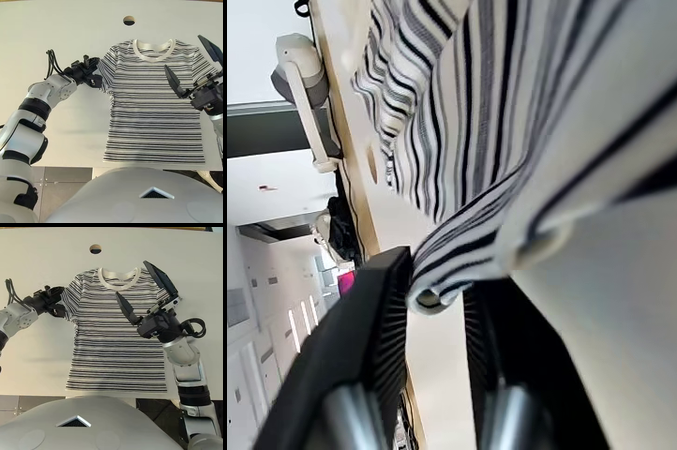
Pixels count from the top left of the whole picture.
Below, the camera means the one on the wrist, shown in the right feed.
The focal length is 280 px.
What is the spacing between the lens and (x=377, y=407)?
0.05m

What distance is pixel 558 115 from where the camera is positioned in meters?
0.07

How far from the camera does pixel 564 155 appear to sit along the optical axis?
0.07 m

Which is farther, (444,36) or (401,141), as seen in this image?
(401,141)

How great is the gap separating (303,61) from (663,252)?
25.48 inches

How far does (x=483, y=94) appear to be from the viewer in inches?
3.68

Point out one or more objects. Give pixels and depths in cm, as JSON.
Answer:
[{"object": "sleeve hem", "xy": [439, 282], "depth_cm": 8.2}]

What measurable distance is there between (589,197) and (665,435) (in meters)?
0.05

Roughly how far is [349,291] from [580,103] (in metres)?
0.07

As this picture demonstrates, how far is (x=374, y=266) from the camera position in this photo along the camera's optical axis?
0.08 m

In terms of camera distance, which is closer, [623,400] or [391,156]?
[623,400]

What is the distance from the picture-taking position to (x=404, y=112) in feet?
0.50

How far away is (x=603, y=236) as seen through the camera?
0.213ft

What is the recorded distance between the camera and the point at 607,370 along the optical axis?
71 mm

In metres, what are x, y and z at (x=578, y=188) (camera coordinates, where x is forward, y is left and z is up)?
(0.066, -0.029, 0.008)

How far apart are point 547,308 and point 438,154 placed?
79mm

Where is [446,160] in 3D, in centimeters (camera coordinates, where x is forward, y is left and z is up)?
(12.3, 0.2, 2.7)

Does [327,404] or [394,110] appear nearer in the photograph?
[327,404]
